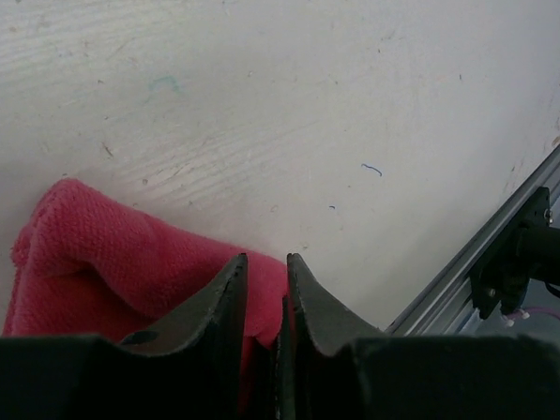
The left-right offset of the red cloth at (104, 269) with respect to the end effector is 5.4 cm left.
